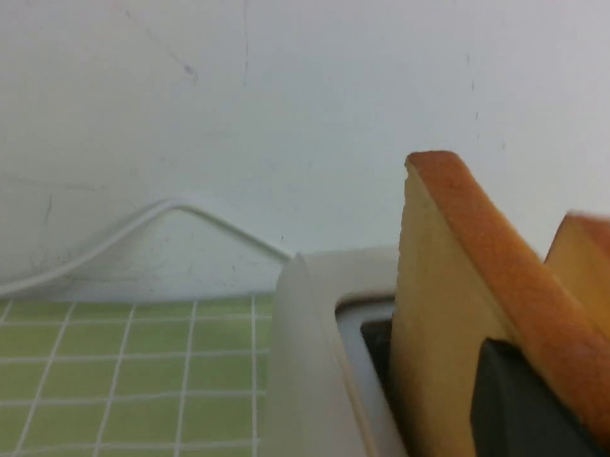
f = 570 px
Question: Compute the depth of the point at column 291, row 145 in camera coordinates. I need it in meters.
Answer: 0.449 m

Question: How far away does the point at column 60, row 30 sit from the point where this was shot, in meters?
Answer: 0.391 m

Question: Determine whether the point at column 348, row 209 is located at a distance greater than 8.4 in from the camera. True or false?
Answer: true

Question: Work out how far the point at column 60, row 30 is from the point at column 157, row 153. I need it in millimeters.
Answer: 105 mm

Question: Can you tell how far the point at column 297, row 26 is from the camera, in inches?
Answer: 15.8 in

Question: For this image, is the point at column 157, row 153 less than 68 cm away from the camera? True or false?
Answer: true

